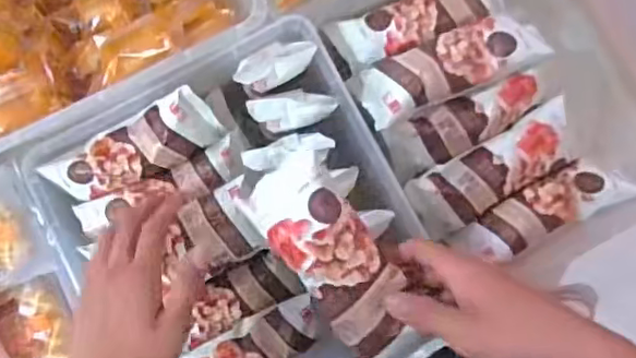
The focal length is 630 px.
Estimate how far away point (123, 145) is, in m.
0.552
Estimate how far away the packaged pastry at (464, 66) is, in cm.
54.8
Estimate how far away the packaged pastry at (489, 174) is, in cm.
56.0
